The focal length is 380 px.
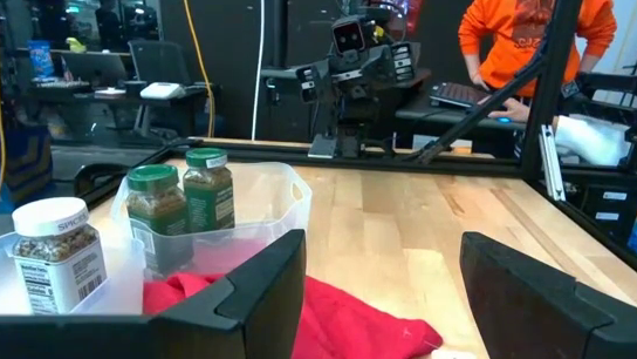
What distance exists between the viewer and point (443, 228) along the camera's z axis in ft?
1.73

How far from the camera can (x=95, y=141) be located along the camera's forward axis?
11.355 ft

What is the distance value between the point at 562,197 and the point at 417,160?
10.58 inches

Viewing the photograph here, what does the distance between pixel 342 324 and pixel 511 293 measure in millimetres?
279

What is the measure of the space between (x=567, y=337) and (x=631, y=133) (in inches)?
35.87

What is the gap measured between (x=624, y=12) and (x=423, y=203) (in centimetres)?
339.7

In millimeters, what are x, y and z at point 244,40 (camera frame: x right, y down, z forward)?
(-500, -939, 2599)

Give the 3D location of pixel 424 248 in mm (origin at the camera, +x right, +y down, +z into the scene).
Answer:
(134, 87, 472)

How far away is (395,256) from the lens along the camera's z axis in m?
0.45

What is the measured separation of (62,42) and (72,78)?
0.39m

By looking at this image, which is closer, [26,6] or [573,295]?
[573,295]

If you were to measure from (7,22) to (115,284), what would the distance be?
11.109ft

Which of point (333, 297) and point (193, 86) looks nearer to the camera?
point (333, 297)

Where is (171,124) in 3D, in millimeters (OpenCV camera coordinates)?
(-1088, -404, 2878)

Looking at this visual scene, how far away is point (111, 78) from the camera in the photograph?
9.458ft

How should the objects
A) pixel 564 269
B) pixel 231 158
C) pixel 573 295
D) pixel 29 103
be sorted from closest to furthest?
pixel 573 295
pixel 564 269
pixel 231 158
pixel 29 103

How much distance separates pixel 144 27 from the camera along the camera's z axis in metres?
3.22

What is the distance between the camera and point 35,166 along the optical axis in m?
2.83

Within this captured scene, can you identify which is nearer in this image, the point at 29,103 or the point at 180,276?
the point at 180,276

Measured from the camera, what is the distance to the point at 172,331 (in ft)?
0.14

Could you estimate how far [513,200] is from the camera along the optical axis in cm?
63.8

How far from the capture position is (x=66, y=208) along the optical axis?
12.06 inches

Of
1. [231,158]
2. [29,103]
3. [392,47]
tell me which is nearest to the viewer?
[392,47]
